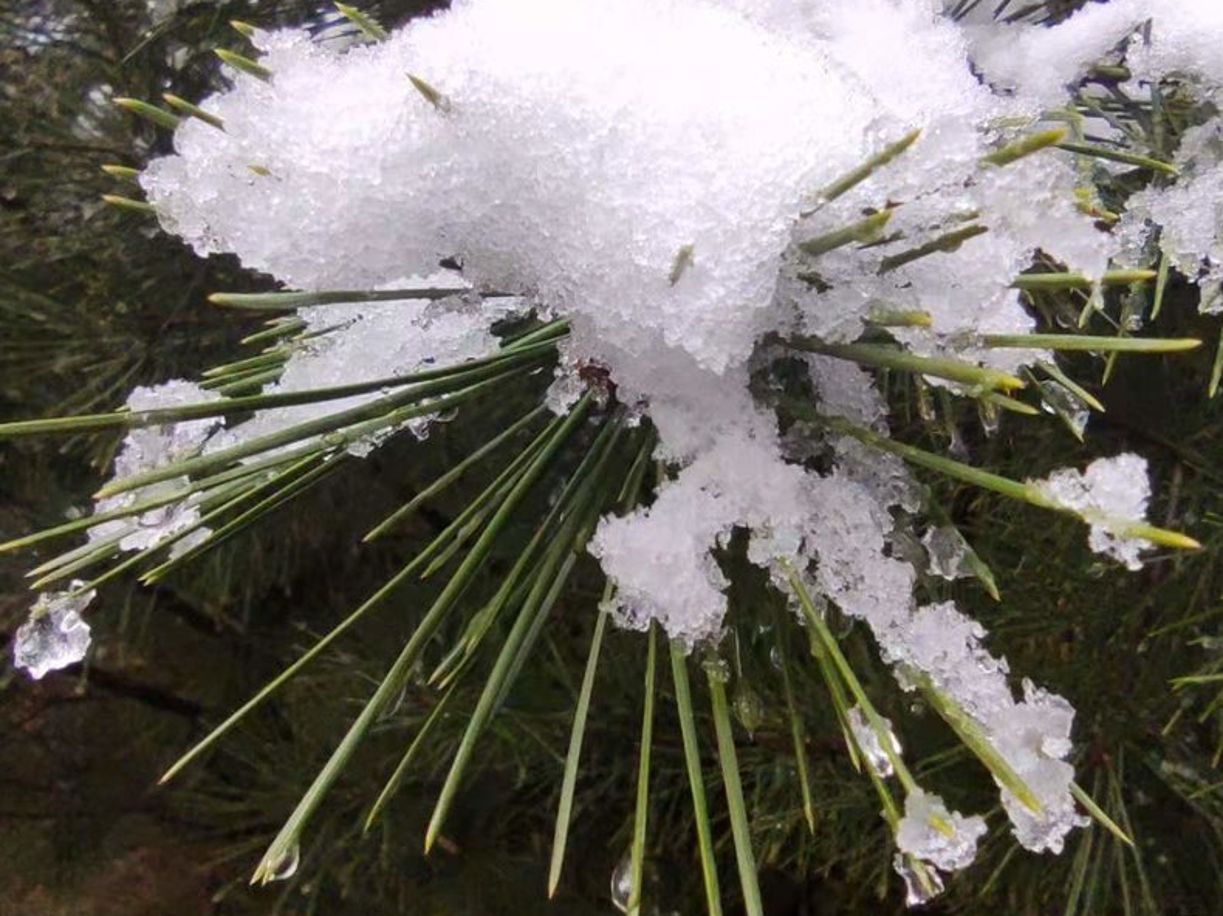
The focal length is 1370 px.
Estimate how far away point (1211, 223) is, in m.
0.195
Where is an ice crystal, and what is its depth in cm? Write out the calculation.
Position in the image: (53, 632)
Edges: (27, 673), (85, 584)
Size in the image = sqrt((85 - 27)^2 + (673 - 584)^2) = 106 px
Actual size ≈ 1.4 cm
Depth = focal length * actual size / size in the image = 1370 * 1.4 / 106 = 18.1 cm
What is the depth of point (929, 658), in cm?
16.9
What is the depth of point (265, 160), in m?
0.171
